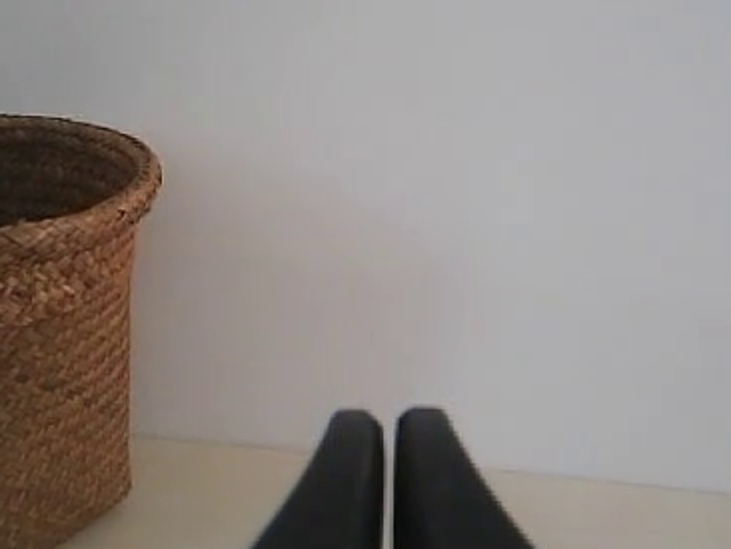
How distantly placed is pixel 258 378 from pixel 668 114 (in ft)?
1.111

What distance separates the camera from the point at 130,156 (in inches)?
22.53

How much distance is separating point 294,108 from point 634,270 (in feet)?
0.820

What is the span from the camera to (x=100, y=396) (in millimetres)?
600

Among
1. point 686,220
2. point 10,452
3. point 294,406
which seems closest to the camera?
point 10,452

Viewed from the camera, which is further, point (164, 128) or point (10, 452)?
point (164, 128)

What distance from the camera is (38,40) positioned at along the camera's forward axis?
0.622 m

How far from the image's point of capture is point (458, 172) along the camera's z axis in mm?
635

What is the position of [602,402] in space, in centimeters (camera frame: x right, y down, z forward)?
(16.9, 9.1, 70.5)

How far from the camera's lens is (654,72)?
59.4 centimetres

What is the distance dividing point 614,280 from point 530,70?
158 mm

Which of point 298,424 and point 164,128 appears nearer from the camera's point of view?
point 164,128

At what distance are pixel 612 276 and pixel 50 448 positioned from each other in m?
0.367

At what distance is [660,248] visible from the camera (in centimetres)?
64.7

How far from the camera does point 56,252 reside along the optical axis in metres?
0.493

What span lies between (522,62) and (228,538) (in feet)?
1.185

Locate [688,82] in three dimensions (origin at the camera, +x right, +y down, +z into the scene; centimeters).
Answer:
(19.9, -11.8, 59.5)

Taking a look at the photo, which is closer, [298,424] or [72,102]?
[72,102]

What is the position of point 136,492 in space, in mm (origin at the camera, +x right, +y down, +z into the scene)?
(-159, 151, 706)

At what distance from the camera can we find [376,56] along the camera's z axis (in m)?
0.605

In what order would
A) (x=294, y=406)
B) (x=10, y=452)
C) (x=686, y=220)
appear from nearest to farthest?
(x=10, y=452) < (x=686, y=220) < (x=294, y=406)

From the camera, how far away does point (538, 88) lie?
1.985 feet

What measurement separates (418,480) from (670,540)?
64.8cm
